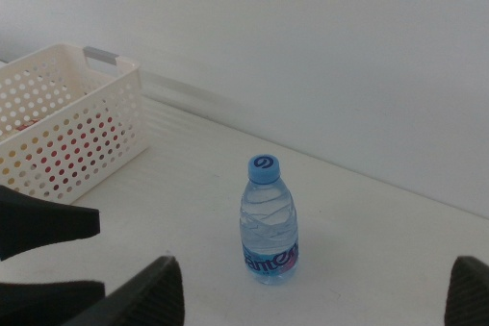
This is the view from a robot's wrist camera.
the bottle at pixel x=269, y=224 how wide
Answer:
6.1 cm
